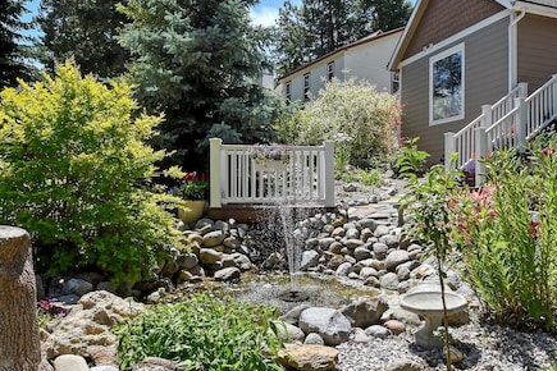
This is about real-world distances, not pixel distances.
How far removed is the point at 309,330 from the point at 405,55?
35.9 ft

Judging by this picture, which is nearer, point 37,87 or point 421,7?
point 37,87

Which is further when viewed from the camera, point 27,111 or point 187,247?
point 187,247

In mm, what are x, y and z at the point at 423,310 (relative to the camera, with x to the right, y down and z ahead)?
(967, 831, 2848)

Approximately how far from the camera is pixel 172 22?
9.22 metres

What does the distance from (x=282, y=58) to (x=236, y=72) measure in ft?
73.6

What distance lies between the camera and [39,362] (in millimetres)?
2215

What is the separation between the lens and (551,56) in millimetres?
8577

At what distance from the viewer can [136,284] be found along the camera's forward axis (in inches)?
211

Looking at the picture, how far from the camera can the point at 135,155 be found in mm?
5109

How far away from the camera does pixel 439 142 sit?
1069 centimetres

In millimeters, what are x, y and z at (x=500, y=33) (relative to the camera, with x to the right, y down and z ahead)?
(4683, -3210, 8761)

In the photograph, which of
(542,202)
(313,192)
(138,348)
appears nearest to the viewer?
(138,348)

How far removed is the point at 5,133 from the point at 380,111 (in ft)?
31.4

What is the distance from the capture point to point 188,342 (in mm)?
2181

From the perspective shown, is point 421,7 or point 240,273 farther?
point 421,7

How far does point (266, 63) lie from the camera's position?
32.7 ft

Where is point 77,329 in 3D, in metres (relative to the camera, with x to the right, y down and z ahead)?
(-1.21, 0.87, 2.84)

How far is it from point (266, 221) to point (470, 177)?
11.6ft

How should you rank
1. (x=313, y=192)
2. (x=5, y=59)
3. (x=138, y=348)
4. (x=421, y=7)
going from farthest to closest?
(x=5, y=59), (x=421, y=7), (x=313, y=192), (x=138, y=348)

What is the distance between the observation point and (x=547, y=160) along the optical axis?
2.87 m

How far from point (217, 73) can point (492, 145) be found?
19.2 ft

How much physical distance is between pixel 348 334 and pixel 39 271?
3297mm
